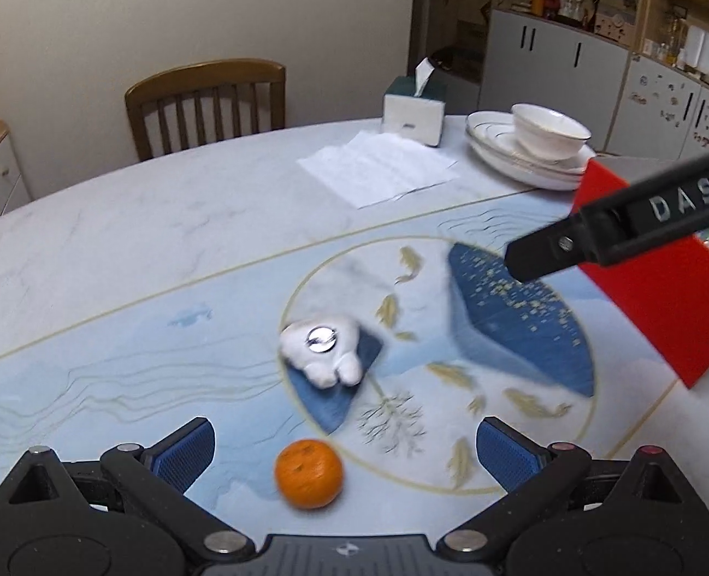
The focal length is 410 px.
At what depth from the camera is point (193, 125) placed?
3.472 feet

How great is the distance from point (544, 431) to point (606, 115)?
2.125 m

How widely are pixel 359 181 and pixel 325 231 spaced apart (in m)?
0.110

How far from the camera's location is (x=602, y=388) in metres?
0.260

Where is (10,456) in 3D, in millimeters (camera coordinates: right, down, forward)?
(-239, 109, 189)

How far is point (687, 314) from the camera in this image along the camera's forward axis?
254 millimetres

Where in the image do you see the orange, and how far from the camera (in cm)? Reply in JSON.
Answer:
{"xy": [307, 473], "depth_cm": 18.3}

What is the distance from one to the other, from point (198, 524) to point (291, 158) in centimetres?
49.8

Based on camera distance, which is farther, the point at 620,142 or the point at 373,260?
the point at 620,142

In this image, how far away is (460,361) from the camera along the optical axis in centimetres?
27.6

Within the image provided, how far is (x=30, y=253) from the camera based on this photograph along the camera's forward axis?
35.6 cm

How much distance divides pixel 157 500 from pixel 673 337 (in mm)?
375

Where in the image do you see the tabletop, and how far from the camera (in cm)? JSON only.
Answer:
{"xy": [131, 265], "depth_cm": 34.1}

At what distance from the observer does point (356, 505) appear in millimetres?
197

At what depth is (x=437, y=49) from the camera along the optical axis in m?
2.655

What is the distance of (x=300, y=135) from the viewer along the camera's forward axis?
57.0cm

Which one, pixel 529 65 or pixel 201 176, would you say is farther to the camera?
pixel 529 65

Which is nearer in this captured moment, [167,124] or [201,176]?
[201,176]

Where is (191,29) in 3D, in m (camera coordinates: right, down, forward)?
(-0.430, -0.714, 0.886)
